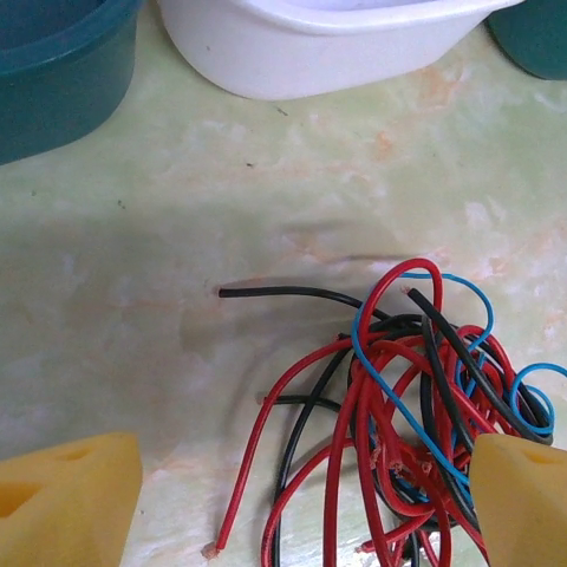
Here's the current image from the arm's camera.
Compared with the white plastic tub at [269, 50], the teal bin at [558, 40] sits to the right in the photo.
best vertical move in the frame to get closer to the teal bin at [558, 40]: up
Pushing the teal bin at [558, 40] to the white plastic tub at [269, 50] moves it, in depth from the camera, closer
